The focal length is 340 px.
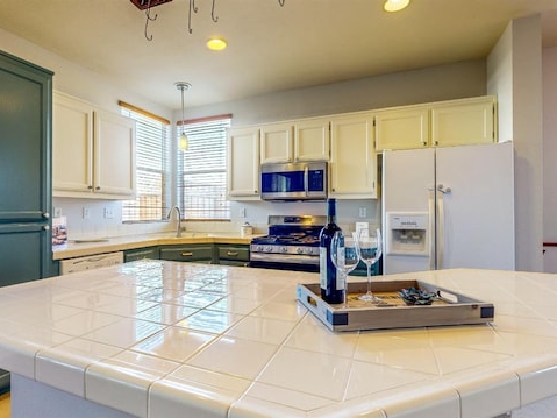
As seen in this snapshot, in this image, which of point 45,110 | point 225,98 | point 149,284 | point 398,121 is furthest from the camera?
point 225,98

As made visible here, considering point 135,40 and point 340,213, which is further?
point 340,213

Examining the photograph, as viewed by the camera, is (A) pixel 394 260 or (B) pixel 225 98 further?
(B) pixel 225 98

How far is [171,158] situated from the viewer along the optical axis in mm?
4448

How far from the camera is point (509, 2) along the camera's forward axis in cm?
247

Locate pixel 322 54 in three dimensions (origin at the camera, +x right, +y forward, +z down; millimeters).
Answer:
(382, 3079, -1375)

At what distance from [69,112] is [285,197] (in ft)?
6.89

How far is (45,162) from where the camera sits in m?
2.22

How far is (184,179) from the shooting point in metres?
4.44

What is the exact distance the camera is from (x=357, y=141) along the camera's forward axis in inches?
133

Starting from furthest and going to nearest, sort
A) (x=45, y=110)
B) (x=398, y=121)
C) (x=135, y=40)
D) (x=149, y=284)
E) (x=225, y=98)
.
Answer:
(x=225, y=98) > (x=398, y=121) > (x=135, y=40) > (x=45, y=110) > (x=149, y=284)

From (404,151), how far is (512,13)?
1.17m

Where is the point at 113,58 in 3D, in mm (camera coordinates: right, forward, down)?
(-1509, 2978, -1368)

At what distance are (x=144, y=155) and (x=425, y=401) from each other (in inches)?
159

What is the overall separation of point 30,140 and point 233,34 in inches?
65.3

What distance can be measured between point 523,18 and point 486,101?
2.04ft

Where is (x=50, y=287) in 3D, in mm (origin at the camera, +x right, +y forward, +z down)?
(-833, 1172, 285)

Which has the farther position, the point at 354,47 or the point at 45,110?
the point at 354,47

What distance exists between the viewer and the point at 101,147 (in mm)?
2992

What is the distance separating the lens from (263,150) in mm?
3666

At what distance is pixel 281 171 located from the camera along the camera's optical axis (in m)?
3.54

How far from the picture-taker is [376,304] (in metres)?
0.95

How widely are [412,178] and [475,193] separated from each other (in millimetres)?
432
